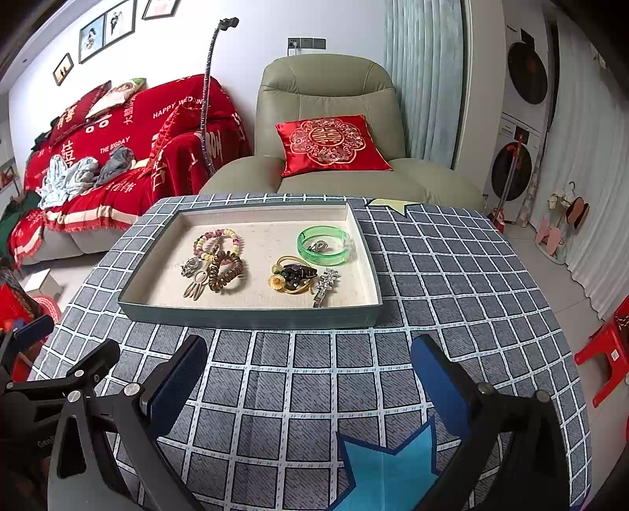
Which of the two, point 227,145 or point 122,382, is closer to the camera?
point 122,382

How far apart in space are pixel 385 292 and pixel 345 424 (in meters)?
0.158

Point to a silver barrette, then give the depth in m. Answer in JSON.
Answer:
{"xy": [324, 291], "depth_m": 0.270}

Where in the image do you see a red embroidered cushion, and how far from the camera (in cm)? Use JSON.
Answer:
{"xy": [328, 144], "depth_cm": 85.7}

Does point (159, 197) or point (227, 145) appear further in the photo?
point (227, 145)

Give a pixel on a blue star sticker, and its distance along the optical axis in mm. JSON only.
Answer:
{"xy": [387, 468], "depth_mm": 132}

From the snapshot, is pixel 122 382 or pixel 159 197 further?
pixel 159 197

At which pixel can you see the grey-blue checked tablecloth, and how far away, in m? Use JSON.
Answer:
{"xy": [275, 393], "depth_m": 0.187}

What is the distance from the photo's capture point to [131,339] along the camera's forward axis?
217 millimetres

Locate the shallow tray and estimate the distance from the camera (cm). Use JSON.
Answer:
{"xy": [252, 315], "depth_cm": 21.8}

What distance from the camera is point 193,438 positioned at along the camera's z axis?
14.8 centimetres

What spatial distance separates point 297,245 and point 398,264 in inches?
5.47

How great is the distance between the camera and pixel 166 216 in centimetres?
42.8

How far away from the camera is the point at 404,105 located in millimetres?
1076

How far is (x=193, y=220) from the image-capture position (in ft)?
1.253

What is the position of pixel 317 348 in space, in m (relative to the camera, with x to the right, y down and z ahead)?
(0.009, 0.077, 0.222)

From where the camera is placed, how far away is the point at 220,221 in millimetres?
385

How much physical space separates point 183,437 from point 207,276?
193 mm

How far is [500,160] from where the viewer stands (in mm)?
1146

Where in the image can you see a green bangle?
(324,246)

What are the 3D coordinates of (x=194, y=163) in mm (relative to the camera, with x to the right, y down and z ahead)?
(-433, -400, 787)

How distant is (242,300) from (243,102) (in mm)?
1630

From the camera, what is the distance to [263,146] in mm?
1090
